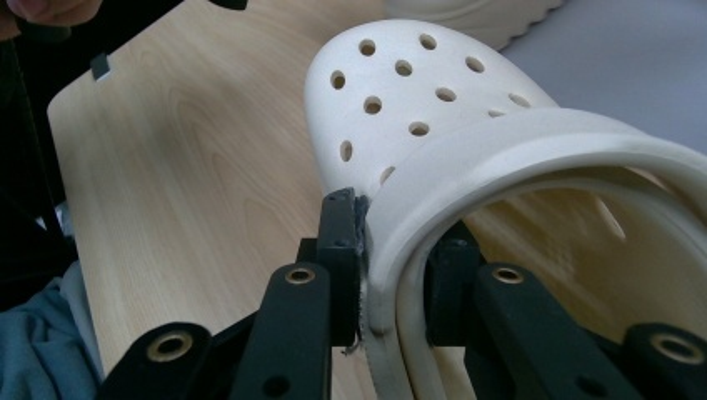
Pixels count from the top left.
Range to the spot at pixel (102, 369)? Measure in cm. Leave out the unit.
22.2
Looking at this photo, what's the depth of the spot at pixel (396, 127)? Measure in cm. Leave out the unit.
10.0
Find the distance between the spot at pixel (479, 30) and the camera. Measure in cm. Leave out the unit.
20.8
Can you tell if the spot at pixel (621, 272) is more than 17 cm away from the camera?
nope
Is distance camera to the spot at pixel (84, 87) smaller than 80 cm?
yep
